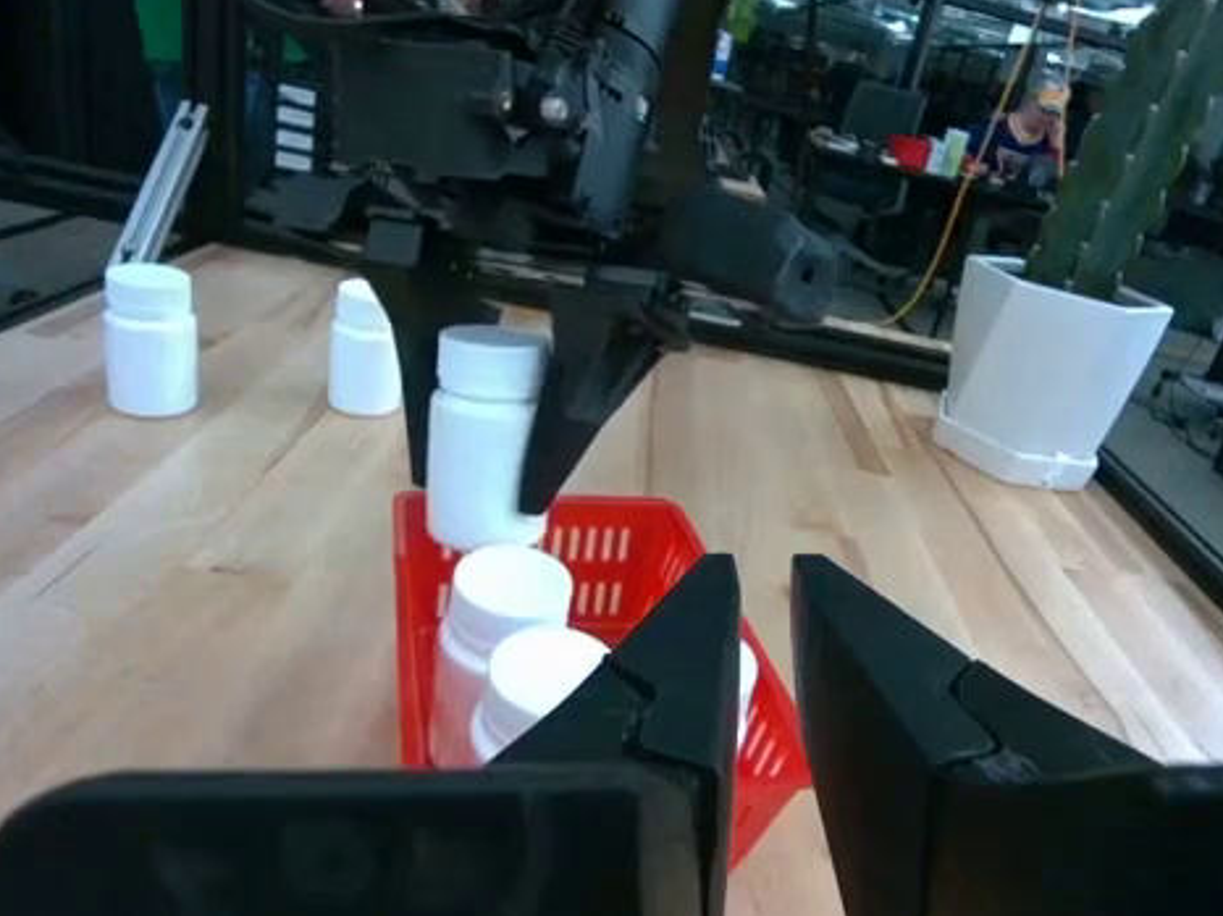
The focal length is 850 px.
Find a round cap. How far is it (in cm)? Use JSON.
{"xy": [492, 358], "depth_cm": 26.6}
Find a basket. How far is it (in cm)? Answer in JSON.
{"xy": [620, 539], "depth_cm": 35.7}
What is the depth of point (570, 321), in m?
0.260
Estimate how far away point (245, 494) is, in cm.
39.9
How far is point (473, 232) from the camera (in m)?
0.268
